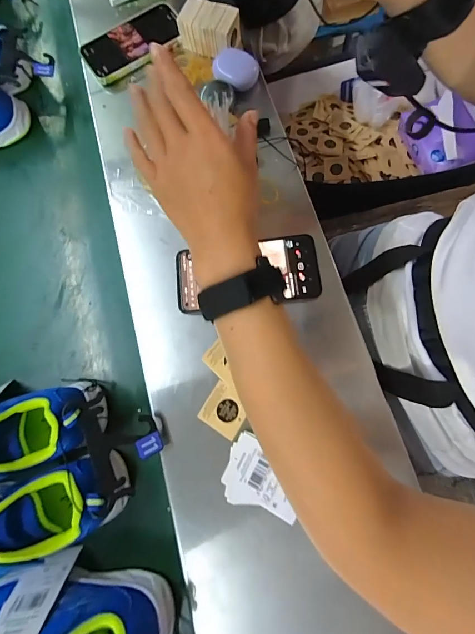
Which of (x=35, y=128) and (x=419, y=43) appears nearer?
(x=419, y=43)

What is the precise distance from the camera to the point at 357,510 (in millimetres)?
192

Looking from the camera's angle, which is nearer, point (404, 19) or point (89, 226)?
point (404, 19)

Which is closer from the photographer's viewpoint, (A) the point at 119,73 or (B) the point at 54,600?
(B) the point at 54,600

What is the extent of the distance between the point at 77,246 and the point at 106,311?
0.313 feet

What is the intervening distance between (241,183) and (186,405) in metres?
0.715

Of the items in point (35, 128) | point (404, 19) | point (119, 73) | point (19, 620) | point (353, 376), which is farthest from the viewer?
point (353, 376)

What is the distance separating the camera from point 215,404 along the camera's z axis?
0.371 metres

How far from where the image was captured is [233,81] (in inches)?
15.33

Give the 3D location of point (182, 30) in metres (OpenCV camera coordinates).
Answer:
(-0.074, -0.388, 0.395)

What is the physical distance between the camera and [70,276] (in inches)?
17.27

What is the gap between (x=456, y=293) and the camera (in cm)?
26.1

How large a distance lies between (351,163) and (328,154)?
0.154 ft

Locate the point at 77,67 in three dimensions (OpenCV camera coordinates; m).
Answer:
(-0.246, -0.391, 0.478)

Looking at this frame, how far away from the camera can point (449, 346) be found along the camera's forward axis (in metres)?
0.281

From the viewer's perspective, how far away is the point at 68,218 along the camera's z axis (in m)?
0.442

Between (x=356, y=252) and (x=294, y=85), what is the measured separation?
40.8 cm

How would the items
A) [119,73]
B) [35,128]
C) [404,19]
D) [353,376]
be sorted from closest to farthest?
1. [404,19]
2. [119,73]
3. [35,128]
4. [353,376]

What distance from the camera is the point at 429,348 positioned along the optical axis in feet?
1.035

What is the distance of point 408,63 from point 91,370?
446mm

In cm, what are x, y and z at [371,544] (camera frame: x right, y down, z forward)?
(7.1, 11.4, 18.7)

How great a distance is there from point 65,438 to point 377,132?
0.673 metres

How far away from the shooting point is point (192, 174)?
21.9 centimetres
